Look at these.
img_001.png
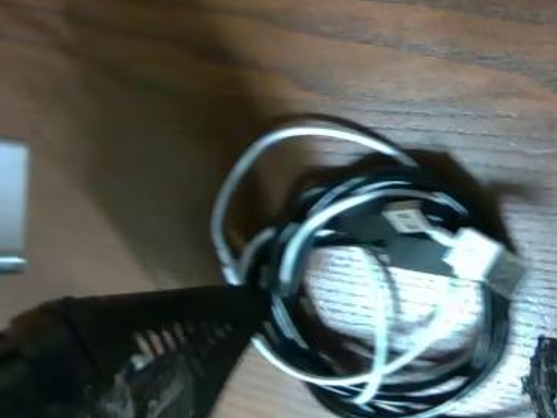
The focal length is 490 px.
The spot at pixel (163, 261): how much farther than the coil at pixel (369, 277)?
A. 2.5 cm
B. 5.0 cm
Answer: B
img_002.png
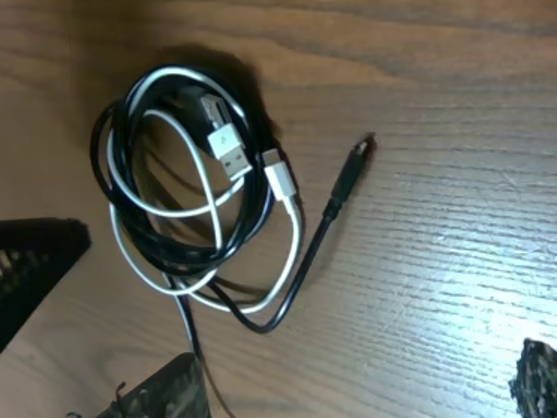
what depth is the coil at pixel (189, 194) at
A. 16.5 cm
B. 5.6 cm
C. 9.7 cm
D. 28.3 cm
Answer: D
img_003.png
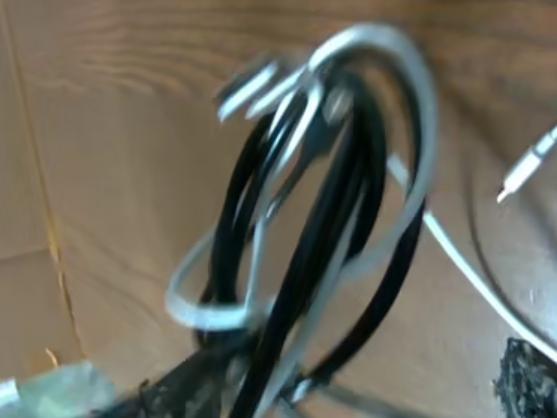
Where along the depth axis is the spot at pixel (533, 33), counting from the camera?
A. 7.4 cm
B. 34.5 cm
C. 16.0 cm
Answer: C
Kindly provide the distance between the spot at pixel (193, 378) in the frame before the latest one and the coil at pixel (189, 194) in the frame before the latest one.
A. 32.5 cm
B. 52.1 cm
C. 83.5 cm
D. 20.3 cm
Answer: D
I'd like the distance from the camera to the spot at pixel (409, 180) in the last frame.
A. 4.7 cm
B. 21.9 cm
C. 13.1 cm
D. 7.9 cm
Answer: B
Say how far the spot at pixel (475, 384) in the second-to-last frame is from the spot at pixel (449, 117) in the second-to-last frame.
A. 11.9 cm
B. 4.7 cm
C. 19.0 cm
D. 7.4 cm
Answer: A
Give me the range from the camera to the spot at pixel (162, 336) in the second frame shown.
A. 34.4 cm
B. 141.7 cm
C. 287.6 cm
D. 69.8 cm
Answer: A
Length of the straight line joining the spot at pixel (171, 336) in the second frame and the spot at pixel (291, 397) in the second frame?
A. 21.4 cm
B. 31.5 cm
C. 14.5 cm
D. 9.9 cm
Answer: D
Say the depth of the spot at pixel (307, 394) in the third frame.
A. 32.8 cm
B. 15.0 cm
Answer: A
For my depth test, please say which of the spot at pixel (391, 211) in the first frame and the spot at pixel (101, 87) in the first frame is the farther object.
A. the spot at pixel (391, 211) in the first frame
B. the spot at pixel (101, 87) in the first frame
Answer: B
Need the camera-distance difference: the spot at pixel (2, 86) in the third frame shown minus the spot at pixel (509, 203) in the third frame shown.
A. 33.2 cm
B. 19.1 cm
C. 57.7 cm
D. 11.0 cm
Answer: C
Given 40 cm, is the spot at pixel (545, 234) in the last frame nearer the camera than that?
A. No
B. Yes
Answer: B
